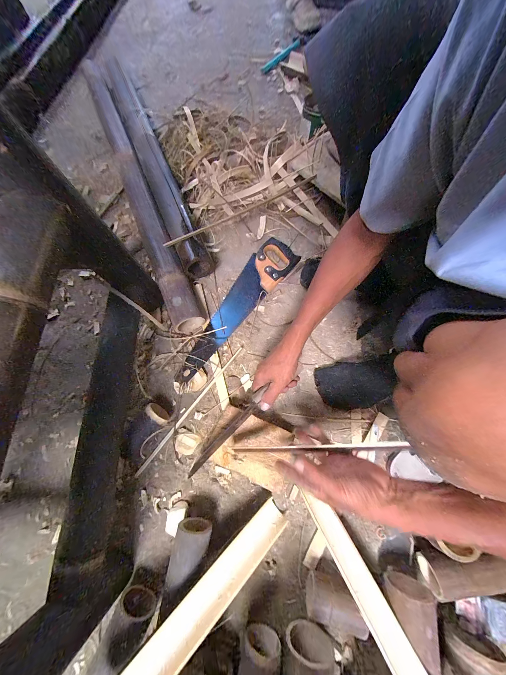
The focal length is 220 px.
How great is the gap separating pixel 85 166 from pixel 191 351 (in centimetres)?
70.8

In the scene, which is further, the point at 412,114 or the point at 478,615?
the point at 478,615

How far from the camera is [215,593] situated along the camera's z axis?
1.165ft

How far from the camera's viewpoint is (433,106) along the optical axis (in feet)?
0.577

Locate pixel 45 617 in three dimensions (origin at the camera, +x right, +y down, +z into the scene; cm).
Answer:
(-28.2, 38.1, 30.1)

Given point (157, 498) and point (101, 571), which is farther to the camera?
point (157, 498)

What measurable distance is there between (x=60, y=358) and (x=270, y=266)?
59.4cm

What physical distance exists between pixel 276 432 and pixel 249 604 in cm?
29.5

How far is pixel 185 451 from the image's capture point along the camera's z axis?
48.6 centimetres

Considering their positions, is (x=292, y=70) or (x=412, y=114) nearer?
(x=412, y=114)

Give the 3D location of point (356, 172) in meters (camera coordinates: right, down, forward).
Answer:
(0.179, -0.284, 0.380)

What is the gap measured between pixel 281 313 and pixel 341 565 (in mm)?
514

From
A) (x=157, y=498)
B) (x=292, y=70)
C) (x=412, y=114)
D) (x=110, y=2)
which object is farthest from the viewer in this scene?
(x=292, y=70)

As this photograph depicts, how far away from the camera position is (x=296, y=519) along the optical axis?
44.5 cm

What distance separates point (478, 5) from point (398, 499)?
0.437m

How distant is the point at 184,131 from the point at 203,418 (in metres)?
0.832

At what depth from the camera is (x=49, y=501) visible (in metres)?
0.461

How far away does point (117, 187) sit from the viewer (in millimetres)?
726

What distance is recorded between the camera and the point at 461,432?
135mm

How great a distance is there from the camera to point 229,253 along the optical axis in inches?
25.51

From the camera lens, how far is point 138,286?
20.93 inches

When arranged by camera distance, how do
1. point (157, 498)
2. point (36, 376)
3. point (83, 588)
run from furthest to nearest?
point (36, 376) → point (157, 498) → point (83, 588)

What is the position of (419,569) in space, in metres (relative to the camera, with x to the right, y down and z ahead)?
(0.299, 0.418, 0.398)
